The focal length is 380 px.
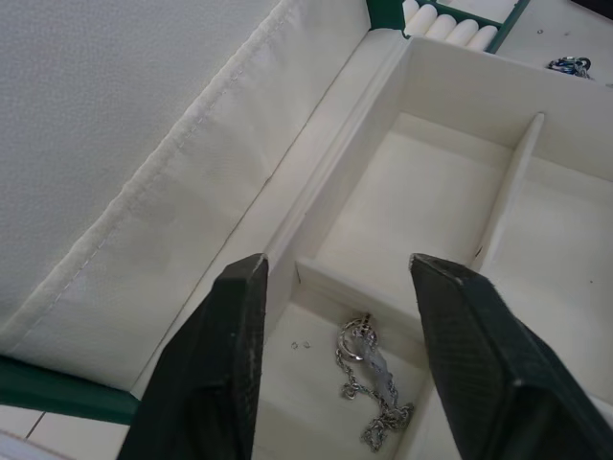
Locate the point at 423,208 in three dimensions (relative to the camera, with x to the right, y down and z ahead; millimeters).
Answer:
(66, -11, 214)

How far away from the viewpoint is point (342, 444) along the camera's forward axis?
16.4 centimetres

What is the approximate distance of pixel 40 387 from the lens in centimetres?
9.7

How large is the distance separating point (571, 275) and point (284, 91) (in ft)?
0.56

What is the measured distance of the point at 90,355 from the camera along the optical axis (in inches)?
4.65

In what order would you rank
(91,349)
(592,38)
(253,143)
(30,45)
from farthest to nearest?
1. (592,38)
2. (253,143)
3. (91,349)
4. (30,45)

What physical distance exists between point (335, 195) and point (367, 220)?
3.0 centimetres

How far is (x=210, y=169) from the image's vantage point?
0.14 meters

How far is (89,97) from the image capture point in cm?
9.9

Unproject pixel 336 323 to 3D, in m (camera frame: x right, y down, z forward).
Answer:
(0.015, 0.047, 0.189)

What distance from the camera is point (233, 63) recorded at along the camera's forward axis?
13.6 centimetres

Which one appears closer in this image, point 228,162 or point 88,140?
point 88,140

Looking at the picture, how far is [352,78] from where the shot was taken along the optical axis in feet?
0.65

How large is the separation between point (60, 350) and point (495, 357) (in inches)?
4.51

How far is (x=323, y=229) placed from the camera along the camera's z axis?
0.643 ft

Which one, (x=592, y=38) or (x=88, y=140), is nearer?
(x=88, y=140)

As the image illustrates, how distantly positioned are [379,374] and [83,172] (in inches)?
5.80

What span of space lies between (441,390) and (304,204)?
0.10 metres

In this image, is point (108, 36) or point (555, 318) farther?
point (555, 318)

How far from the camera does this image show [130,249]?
4.76 inches

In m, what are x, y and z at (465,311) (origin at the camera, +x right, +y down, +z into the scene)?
(0.029, 0.015, 0.069)

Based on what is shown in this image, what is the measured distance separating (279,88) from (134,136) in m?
0.07

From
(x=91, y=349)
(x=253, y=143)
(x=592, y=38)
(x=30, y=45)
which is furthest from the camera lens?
(x=592, y=38)
